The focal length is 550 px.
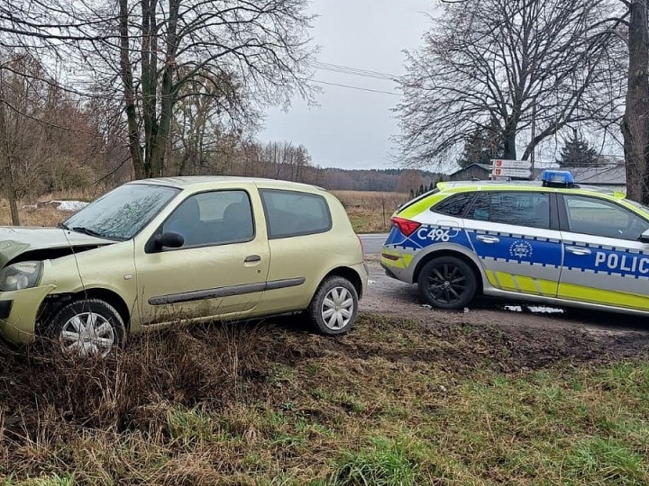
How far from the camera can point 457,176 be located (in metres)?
35.2

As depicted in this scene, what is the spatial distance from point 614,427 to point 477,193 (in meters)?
3.90

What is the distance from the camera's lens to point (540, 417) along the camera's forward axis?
3.84m

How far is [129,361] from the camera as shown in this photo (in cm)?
359

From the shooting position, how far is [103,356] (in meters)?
3.68

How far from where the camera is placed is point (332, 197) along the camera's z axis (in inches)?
236

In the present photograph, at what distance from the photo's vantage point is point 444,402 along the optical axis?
4038 millimetres

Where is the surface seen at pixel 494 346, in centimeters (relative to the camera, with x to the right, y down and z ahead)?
(173, 106, 554)

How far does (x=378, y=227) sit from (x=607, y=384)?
832 inches

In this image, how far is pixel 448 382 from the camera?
14.8ft

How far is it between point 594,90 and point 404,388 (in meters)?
12.0

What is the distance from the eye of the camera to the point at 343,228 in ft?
19.1

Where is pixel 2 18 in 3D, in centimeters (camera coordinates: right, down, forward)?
(-244, -171, 426)

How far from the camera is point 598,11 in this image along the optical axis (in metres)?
10.4

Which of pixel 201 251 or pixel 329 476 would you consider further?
pixel 201 251

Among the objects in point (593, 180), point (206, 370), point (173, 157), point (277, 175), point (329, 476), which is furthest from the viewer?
point (277, 175)

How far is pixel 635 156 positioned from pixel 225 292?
329 inches

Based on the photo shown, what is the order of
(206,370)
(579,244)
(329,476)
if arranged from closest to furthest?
(329,476)
(206,370)
(579,244)

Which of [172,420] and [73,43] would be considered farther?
[73,43]

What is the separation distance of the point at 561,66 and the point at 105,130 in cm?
1181

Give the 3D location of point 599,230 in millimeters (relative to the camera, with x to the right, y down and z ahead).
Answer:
(3302, -146, 6483)

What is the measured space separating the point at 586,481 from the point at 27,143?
2540cm

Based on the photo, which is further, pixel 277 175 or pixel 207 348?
pixel 277 175
